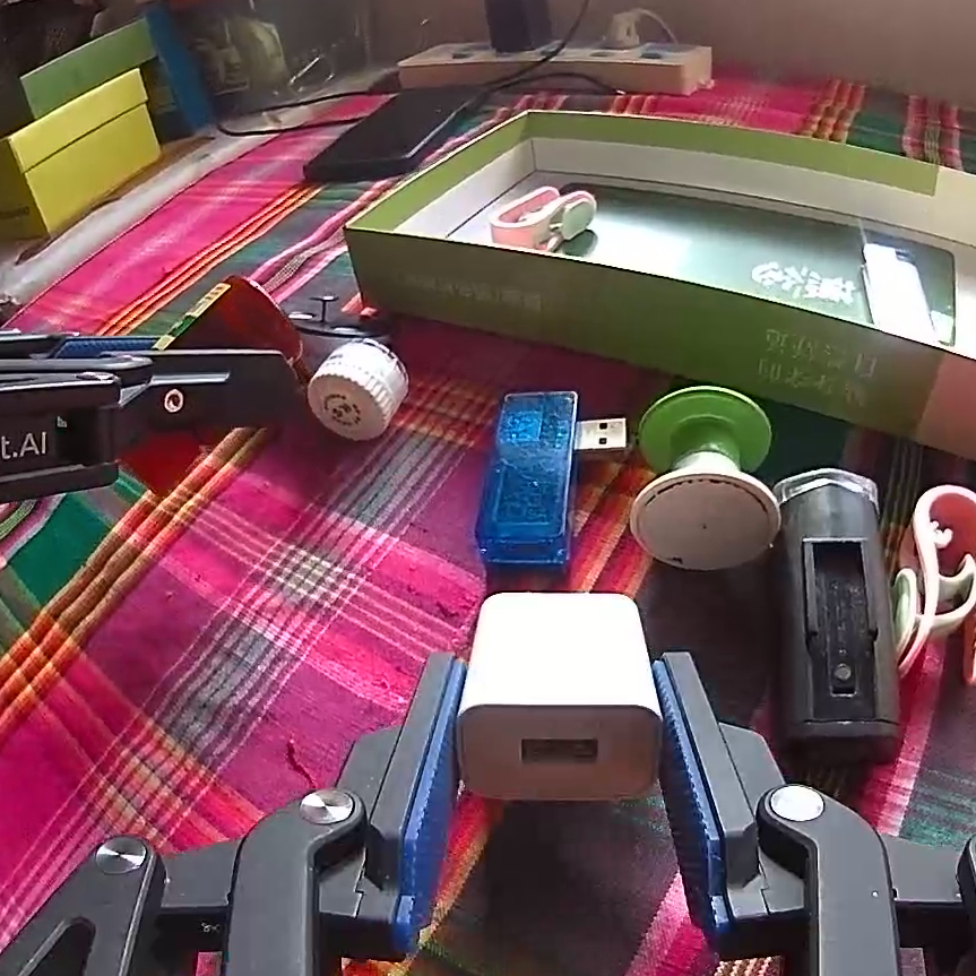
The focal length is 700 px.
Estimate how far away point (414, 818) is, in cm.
8.0
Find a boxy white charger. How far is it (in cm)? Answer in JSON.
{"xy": [560, 696], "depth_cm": 10.6}
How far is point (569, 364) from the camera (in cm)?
22.6
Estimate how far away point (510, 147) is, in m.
0.314
